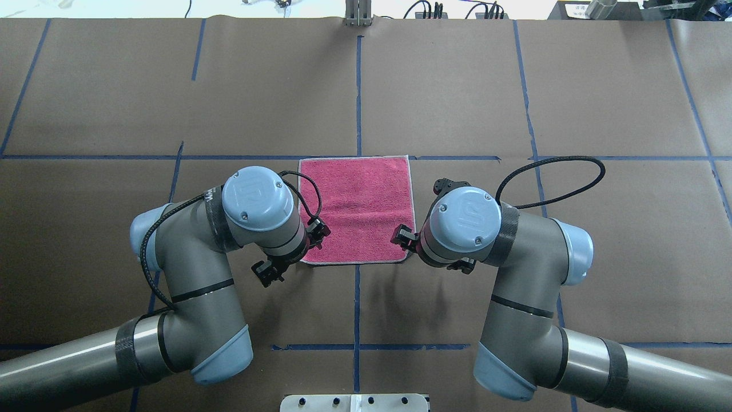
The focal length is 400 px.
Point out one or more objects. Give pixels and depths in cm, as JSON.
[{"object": "silver metal cup", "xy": [597, 10], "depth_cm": 107.3}, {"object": "black tray under cup", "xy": [563, 10], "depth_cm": 110.2}, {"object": "aluminium frame post", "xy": [357, 12], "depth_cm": 98.9}]
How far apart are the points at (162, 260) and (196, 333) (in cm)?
9.7
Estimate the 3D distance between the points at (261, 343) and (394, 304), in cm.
26.3
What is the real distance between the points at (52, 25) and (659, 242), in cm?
152.5
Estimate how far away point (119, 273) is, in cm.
79.8
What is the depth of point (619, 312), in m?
0.788
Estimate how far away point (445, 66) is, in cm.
98.5
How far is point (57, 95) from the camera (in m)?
0.943
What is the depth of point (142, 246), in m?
0.468
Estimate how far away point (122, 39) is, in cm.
101.3
